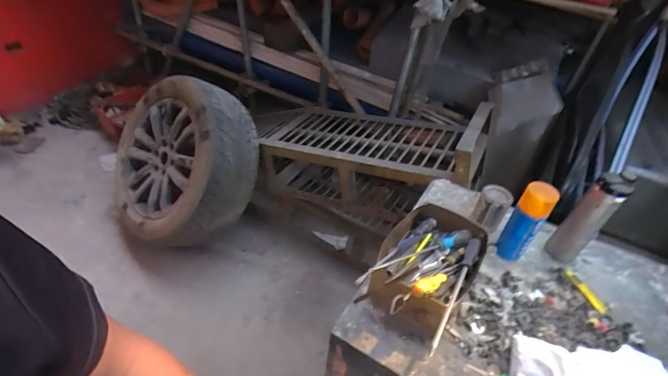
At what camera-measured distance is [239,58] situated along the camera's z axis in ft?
7.230

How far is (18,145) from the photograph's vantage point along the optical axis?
2.113 meters

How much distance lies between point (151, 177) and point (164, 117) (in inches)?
10.21

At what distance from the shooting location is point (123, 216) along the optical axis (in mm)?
1627

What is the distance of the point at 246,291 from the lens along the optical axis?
5.200ft

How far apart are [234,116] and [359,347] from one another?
1.093 meters

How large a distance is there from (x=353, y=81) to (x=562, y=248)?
1419mm

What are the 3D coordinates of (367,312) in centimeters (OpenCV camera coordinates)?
(6.7, 25.2, 74.5)

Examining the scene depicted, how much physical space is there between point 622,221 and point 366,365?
1.806 meters

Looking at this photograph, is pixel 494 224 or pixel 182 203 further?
pixel 182 203

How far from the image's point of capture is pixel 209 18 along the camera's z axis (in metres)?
2.278

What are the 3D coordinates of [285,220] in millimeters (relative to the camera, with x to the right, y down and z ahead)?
(-252, 167, 1924)

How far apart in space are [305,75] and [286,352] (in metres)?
1.480

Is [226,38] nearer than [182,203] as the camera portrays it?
No

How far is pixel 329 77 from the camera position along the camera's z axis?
6.589ft

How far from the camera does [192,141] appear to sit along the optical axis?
4.836 ft

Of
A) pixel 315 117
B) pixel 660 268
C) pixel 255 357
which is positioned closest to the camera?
pixel 660 268

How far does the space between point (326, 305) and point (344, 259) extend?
0.892 ft

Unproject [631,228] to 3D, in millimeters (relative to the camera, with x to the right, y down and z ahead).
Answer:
(1498, 202, 1858)

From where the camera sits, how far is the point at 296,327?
57.46 inches

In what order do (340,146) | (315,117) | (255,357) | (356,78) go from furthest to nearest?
(356,78) → (315,117) → (340,146) → (255,357)

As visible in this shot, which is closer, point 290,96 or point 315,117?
point 315,117

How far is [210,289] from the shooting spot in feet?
5.186
